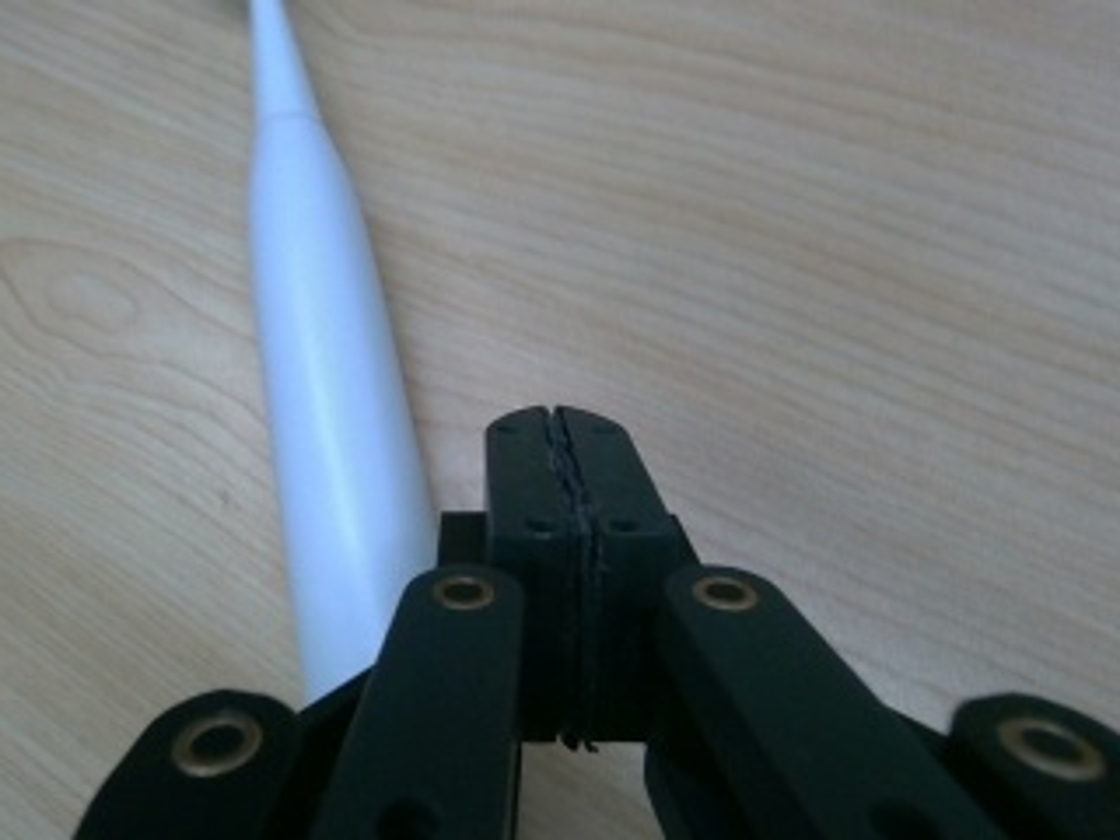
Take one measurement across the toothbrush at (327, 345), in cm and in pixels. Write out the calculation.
Physical size ≈ 2.4 cm
Edges: (262, 354), (390, 337)
Apparent size = sqrt((390 - 262)^2 + (354 - 337)^2) = 129 px
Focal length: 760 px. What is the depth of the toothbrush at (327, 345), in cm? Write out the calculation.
Distance from the camera = focal length * physical size / apparent size = 760 * 2.4 / 129 = 14.1 cm
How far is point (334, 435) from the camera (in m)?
0.133
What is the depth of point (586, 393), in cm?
14.6
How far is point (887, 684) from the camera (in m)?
0.121
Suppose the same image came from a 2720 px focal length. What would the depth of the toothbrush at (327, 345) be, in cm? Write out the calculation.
Distance from the camera = focal length * physical size / apparent size = 2720 * 2.4 / 129 = 50.6 cm
